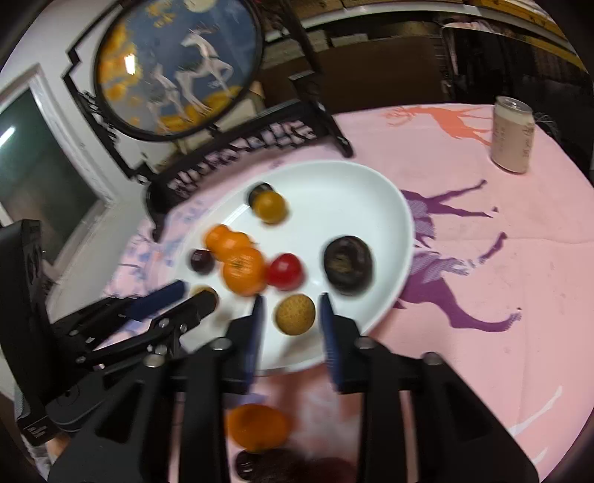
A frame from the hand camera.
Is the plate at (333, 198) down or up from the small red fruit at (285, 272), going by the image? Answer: up
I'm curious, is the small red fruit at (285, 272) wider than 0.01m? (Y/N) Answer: Y
